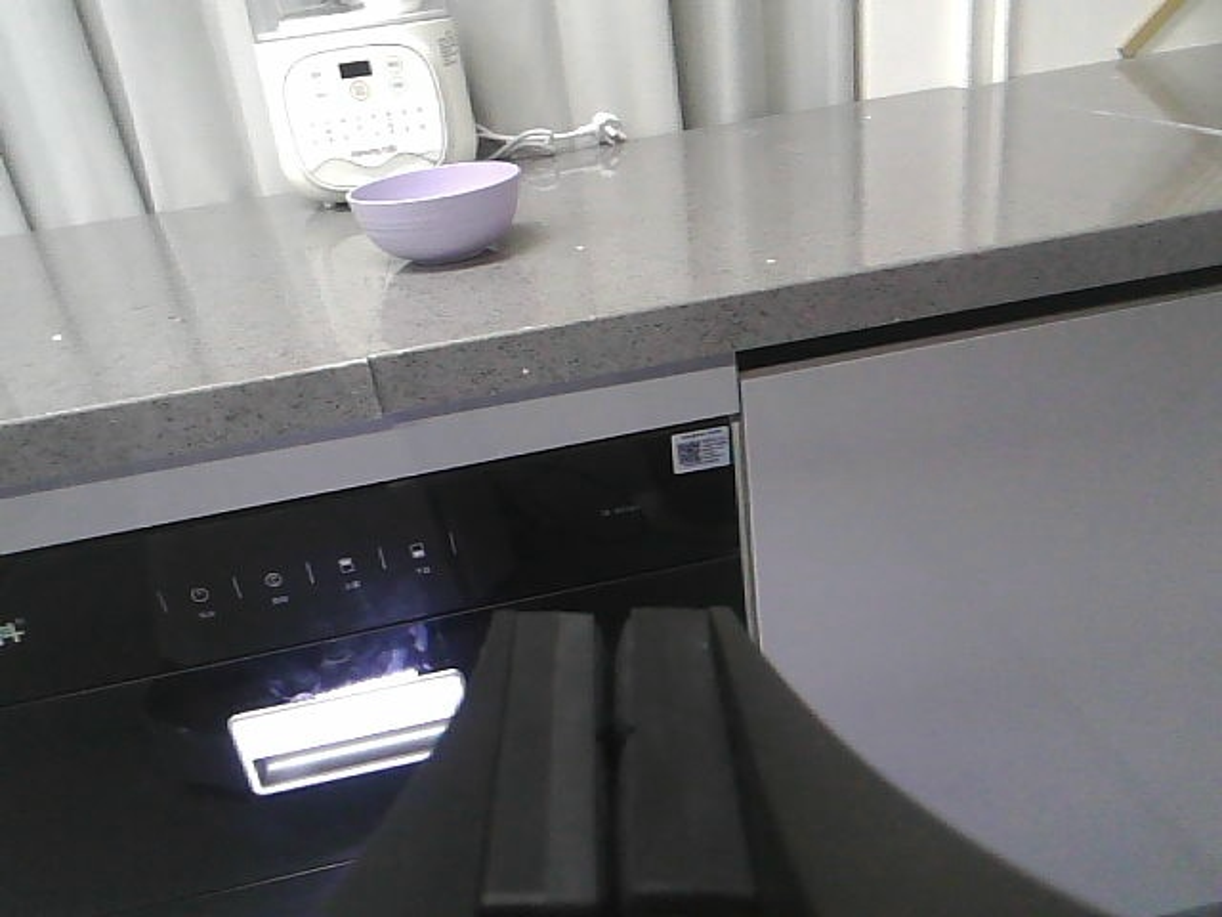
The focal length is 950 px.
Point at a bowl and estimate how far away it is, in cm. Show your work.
Location: (440, 214)
Edge pixels: (362, 230), (516, 200)
Apparent size = sqrt((516 - 362)^2 + (230 - 200)^2) = 157 px
Physical size: about 11.8 cm
Distance from the camera = focal length * physical size / apparent size = 950 * 11.8 / 157 = 71.4 cm
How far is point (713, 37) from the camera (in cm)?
114.8
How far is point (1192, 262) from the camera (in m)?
0.636
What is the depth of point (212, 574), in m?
0.625
